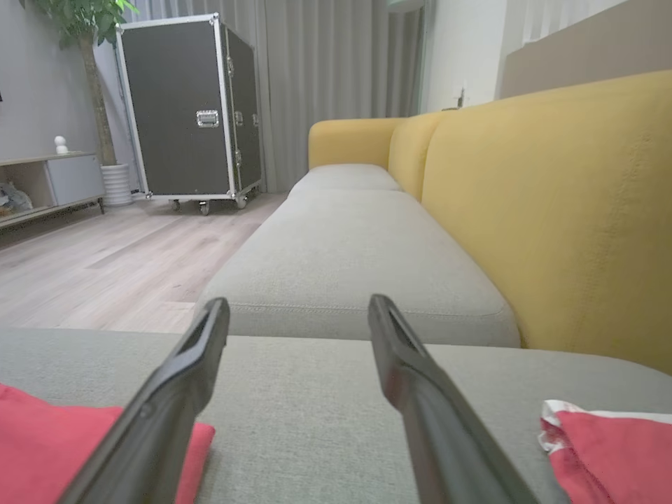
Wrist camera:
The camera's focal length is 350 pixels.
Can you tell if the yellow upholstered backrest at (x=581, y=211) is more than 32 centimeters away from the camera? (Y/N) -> Y
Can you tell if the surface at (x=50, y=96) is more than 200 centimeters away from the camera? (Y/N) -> Y
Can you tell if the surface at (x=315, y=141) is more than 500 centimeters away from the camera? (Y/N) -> N
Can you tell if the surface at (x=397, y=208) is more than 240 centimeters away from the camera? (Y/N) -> N
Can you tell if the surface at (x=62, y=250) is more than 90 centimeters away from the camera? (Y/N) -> Y
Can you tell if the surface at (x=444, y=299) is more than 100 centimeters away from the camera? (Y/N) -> N
